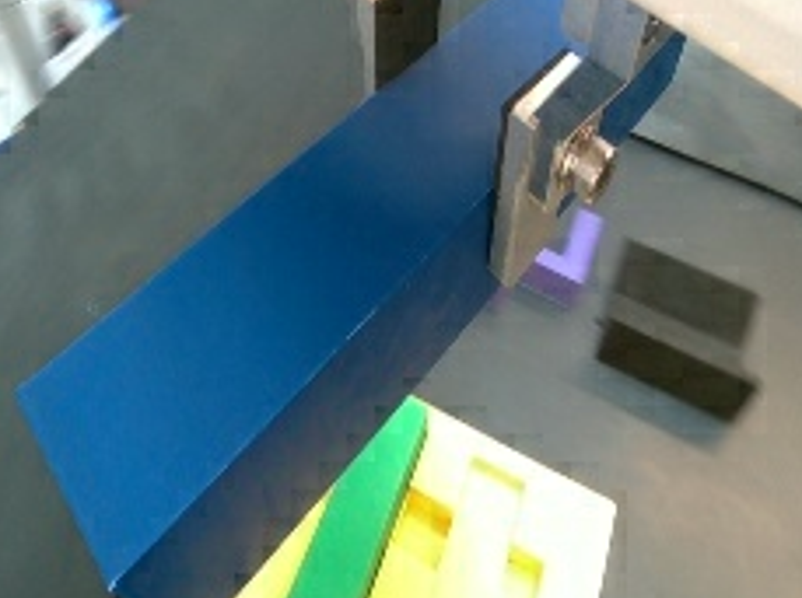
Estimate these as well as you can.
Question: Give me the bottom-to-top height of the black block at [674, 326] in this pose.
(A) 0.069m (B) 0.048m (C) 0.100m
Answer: B

